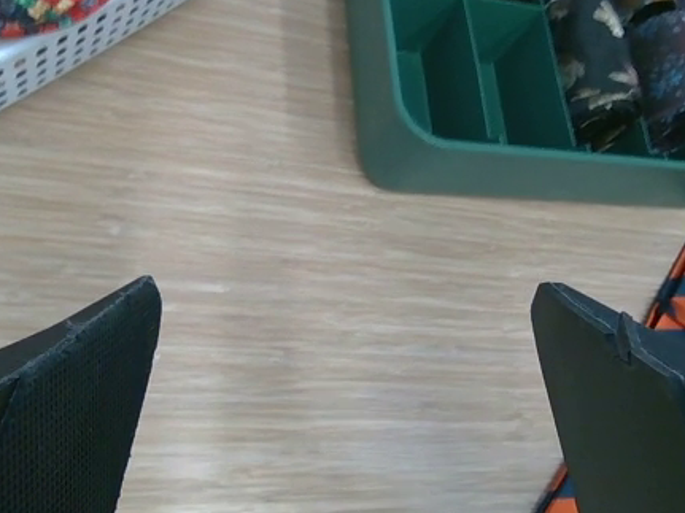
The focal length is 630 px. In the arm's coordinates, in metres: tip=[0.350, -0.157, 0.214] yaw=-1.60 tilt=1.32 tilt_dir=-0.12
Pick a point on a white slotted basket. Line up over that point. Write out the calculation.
White slotted basket: at (64, 48)
Where the gripper would land: (225, 409)
Gap right in the picture ≈ -0.102 m
Gap up in the picture ≈ 0.163 m
Picture right, in the arm's axes = (cos(yaw), sin(yaw)) = (cos(-1.60), sin(-1.60)) = (-0.029, -1.000)
Picture up, in the arm's axes = (-sin(yaw), cos(yaw)) = (1.000, -0.029)
Move = gap right * picture right + gap up * picture up = -0.102 * (-0.029, -1.000) + 0.163 * (1.000, -0.029) = (0.166, 0.097) m
New position = tip + move = (0.350, -0.157) + (0.166, 0.097) = (0.516, -0.060) m
Length of the move = sqrt(0.166^2 + 0.097^2) = 0.192 m
Lined up to begin with (within 0.02 m)? 0.192 >= 0.02, so no
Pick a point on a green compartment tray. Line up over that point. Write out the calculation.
Green compartment tray: at (522, 173)
Where the gripper would land: (225, 409)
Gap right in the picture ≈ 0.153 m
Gap up in the picture ≈ 0.134 m
Picture right, in the arm's axes = (cos(yaw), sin(yaw)) = (cos(-1.60), sin(-1.60)) = (-0.029, -1.000)
Picture up, in the arm's axes = (-sin(yaw), cos(yaw)) = (1.000, -0.029)
Move = gap right * picture right + gap up * picture up = 0.153 * (-0.029, -1.000) + 0.134 * (1.000, -0.029) = (0.130, -0.157) m
New position = tip + move = (0.350, -0.157) + (0.130, -0.157) = (0.480, -0.314) m
Length of the move = sqrt(0.130^2 + (-0.157)^2) = 0.204 m
Lined up to begin with (within 0.02 m)? 0.204 >= 0.02, so no
